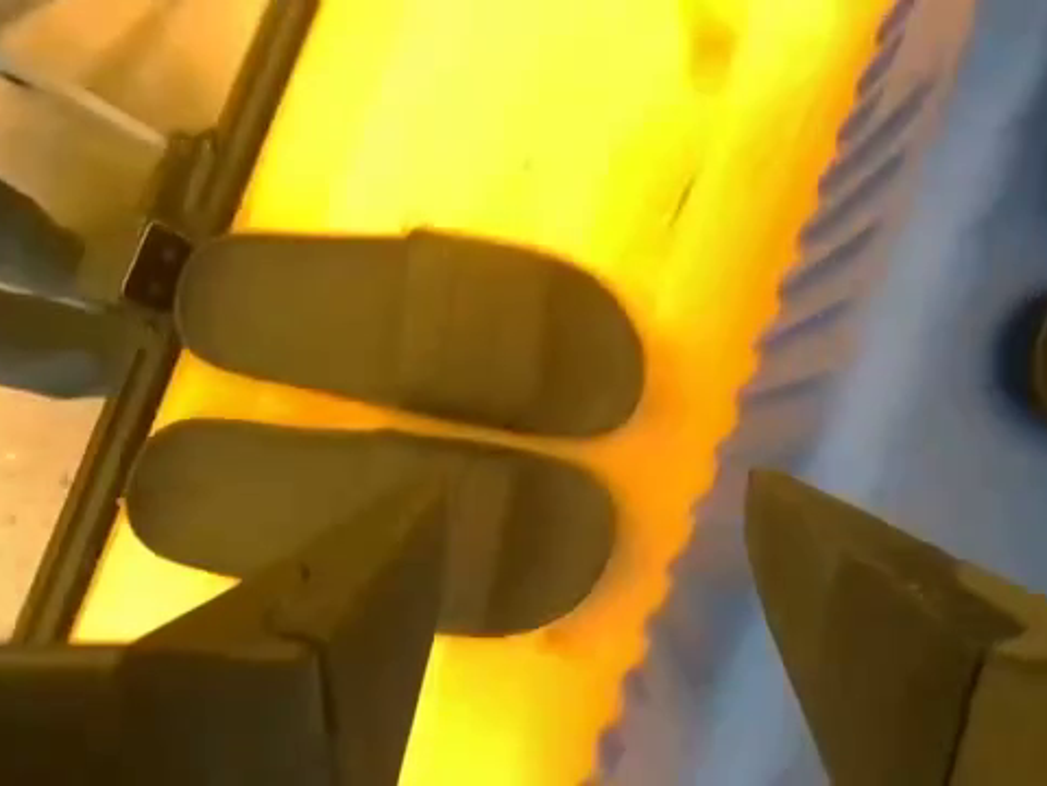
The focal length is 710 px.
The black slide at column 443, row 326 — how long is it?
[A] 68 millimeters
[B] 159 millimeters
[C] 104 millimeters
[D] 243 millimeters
D
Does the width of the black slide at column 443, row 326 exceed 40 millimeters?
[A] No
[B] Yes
B
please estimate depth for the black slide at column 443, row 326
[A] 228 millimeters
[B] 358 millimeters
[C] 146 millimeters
B
